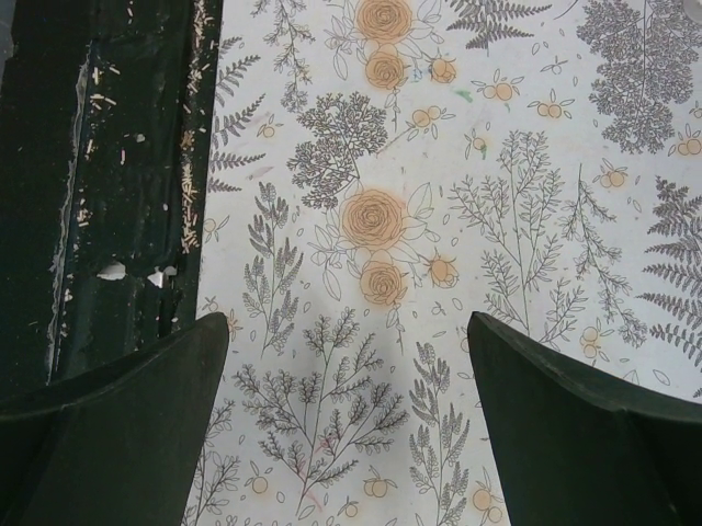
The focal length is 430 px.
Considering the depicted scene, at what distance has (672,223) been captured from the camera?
27.8 centimetres

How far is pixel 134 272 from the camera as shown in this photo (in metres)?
0.273

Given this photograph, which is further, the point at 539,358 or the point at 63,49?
the point at 63,49

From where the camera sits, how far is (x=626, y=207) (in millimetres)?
279

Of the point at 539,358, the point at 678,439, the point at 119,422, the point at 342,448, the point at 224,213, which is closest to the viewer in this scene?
the point at 678,439

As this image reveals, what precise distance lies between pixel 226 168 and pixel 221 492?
19.8 cm

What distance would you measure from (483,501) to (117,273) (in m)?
0.262

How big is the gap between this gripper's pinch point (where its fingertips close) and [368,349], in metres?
0.118

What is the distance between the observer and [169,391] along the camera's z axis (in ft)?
0.338

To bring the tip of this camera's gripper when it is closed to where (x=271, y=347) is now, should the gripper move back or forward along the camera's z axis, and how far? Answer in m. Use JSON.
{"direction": "forward", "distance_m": 0.112}

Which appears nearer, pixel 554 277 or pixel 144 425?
pixel 144 425

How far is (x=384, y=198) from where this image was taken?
0.278m

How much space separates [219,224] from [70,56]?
0.531 ft

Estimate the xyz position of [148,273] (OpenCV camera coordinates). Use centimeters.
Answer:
(-12.9, 0.4, 27.3)

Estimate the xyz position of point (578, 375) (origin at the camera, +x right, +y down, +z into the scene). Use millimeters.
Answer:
(49, 23, 92)

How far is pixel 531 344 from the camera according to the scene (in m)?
0.113

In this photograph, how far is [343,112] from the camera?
0.944ft

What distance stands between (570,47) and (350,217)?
19.8 cm

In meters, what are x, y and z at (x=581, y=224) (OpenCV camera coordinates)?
(0.149, -0.028, 0.277)

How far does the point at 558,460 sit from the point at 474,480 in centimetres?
18.8

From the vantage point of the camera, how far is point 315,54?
295mm

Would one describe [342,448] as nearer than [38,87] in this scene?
Yes

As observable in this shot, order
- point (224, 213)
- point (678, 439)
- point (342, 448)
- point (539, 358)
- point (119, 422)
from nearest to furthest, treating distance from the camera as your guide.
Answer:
1. point (678, 439)
2. point (119, 422)
3. point (539, 358)
4. point (342, 448)
5. point (224, 213)

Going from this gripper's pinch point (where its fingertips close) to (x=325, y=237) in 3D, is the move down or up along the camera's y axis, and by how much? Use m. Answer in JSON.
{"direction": "up", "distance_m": 0.039}

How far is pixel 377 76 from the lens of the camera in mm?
293

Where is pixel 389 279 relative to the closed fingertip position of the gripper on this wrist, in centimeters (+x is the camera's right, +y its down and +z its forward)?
(2.5, -1.2, 12.0)

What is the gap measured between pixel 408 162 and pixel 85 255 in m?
0.217
